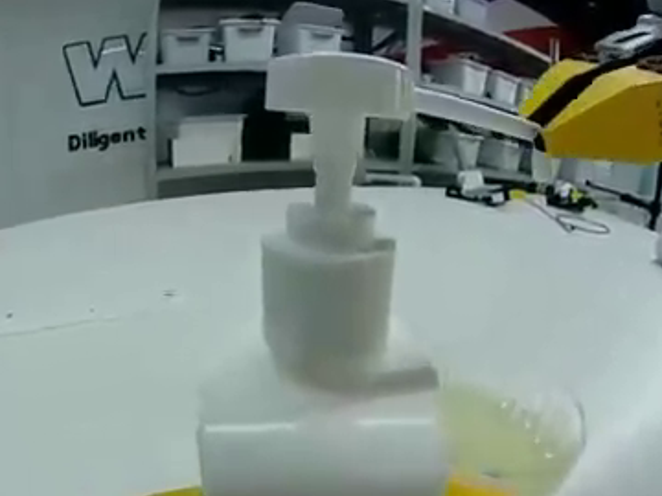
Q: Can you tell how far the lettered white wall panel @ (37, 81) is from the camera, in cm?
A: About 176.6cm.
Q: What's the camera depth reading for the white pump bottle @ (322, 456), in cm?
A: About 7.4cm.
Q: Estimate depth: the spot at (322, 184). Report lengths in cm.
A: About 8.3cm.
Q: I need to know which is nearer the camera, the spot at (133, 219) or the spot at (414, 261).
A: The spot at (414, 261).
